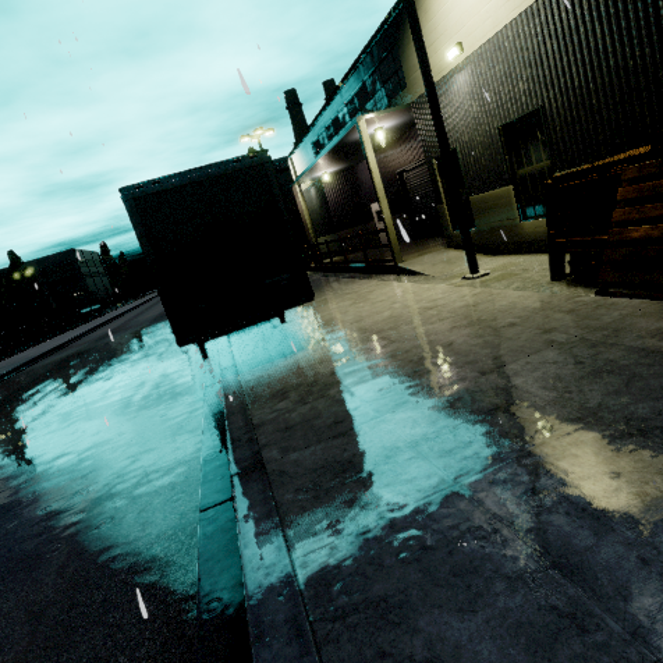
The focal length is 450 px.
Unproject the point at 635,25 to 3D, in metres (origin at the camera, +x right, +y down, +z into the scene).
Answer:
(5.15, -5.20, 7.61)

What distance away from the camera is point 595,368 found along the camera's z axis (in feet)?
14.2

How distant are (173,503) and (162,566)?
1029 millimetres

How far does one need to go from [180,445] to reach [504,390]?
14.5ft

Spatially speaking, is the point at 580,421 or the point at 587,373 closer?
the point at 580,421

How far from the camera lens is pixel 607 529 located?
2.50m

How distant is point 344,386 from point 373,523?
2.82 m

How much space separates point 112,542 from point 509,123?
1192cm

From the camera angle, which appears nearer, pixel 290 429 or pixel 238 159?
pixel 290 429

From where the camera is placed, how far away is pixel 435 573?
8.37ft

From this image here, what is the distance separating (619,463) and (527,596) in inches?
48.9

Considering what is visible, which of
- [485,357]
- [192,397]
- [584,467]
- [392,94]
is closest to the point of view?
[584,467]

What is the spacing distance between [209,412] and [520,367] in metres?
4.66

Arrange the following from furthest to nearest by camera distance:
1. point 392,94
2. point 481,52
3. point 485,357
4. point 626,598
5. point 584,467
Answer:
point 392,94 → point 481,52 → point 485,357 → point 584,467 → point 626,598

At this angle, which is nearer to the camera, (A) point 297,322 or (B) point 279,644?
(B) point 279,644

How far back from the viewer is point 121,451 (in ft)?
22.3

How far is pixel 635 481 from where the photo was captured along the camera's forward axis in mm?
2782

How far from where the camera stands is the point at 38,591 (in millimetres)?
3941

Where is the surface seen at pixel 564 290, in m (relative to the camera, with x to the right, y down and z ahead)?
(4.06, -0.73, 7.91)

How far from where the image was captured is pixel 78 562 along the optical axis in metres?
4.20

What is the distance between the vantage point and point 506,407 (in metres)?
4.10

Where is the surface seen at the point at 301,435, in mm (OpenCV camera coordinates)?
(-330, 1110, 4807)

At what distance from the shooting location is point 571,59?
29.2ft
